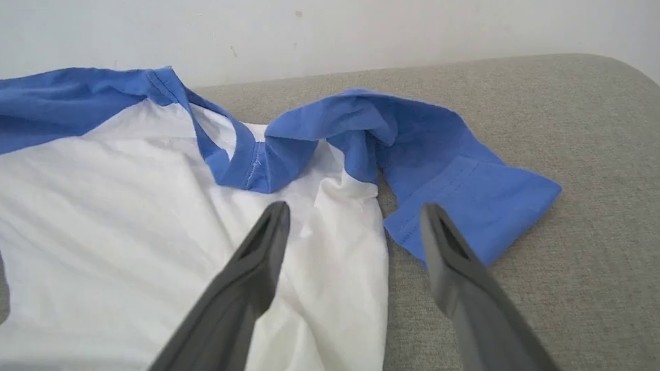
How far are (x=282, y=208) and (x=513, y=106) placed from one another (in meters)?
0.316

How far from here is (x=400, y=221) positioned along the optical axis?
0.233 metres

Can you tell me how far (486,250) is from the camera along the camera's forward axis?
20.9 cm

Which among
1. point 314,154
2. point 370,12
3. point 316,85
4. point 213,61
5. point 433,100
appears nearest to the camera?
point 314,154

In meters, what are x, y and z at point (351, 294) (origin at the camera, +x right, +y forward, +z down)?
(0.013, 0.210, 0.065)

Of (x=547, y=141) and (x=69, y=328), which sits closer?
(x=69, y=328)

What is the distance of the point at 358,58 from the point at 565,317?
0.473 metres

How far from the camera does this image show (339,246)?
0.233m

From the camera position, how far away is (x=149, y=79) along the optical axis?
12.95 inches

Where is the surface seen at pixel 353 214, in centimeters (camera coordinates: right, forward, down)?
(1.6, 24.9, 2.1)

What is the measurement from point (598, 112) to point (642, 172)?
0.284 feet

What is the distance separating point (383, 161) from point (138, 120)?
24.1 cm

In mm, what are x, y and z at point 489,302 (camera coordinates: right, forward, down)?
(35, 74, 26)

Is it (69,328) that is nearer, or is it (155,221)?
(69,328)

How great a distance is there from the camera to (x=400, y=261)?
0.230 m

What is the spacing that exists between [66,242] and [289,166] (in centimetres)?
16.9

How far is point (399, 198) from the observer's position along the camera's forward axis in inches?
9.94

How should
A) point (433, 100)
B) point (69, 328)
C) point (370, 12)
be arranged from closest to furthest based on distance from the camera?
point (69, 328)
point (433, 100)
point (370, 12)

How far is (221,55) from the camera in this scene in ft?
1.919

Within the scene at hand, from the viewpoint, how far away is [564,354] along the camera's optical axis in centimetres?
17.9

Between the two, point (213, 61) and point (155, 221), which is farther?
point (213, 61)

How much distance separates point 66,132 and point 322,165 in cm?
24.6

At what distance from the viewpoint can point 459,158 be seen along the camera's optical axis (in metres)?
0.274
